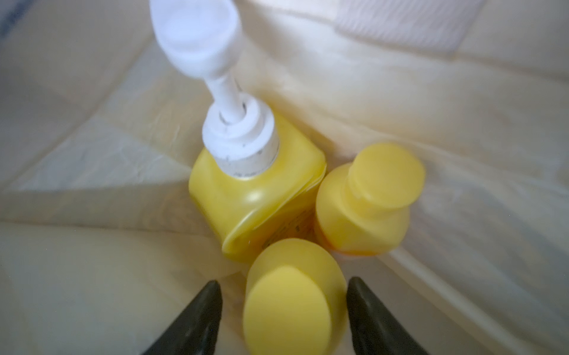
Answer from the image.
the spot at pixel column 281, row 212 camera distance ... 0.12m
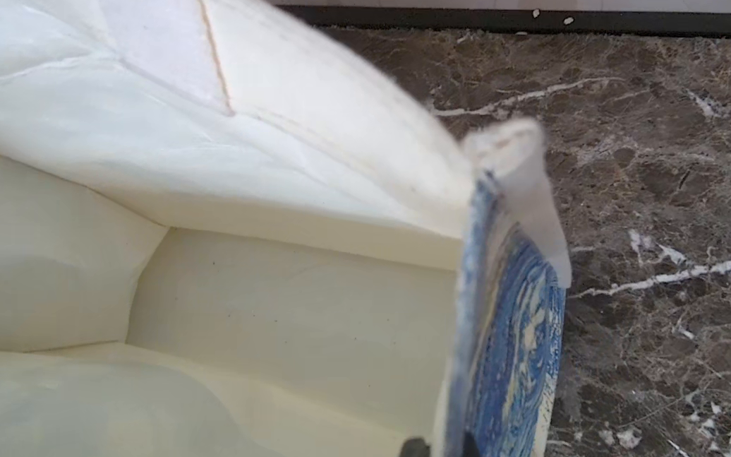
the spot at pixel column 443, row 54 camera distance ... 0.43m
